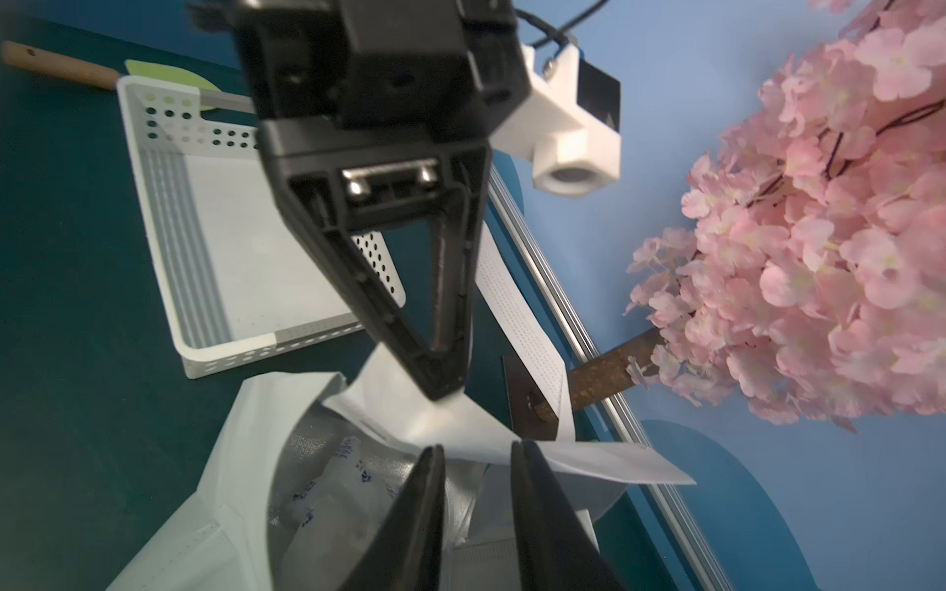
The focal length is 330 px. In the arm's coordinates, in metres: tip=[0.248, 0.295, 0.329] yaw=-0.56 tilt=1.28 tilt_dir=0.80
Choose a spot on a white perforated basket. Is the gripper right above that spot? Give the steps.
White perforated basket: at (251, 300)
Where the gripper would land: (490, 471)
Gap right in the picture ≈ -0.102 m
Gap up in the picture ≈ 0.211 m
Picture right, in the arm's axes = (cos(yaw), sin(yaw)) = (cos(-0.56), sin(-0.56)) = (0.847, -0.531)
Picture up, in the arm's axes = (-sin(yaw), cos(yaw)) = (0.531, 0.847)
Move = gap right × picture right + gap up × picture up = -0.102 × (0.847, -0.531) + 0.211 × (0.531, 0.847) = (0.026, 0.233) m
New position = tip + move = (0.248, 0.295) + (0.026, 0.233) = (0.274, 0.528) m
Length of the move = √(0.026² + 0.233²) = 0.234 m
Lined up (within 0.02 m)? 0.234 ≥ 0.02, so no
